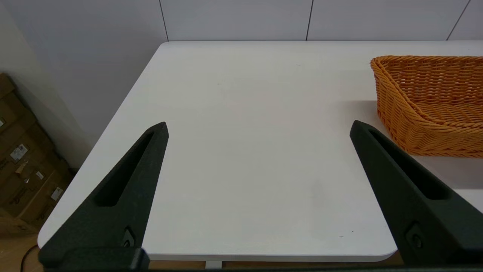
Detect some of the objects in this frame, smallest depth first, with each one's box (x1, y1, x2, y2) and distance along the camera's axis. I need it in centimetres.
brown wicker basket: [371, 56, 483, 158]; 44.5 cm
brown cardboard box: [0, 73, 14, 98]; 83.5 cm
brown cardboard box: [0, 92, 26, 133]; 85.8 cm
brown cardboard box: [0, 111, 36, 154]; 86.6 cm
brown cardboard box: [0, 171, 70, 233]; 93.9 cm
brown cardboard box: [0, 124, 53, 185]; 94.3 cm

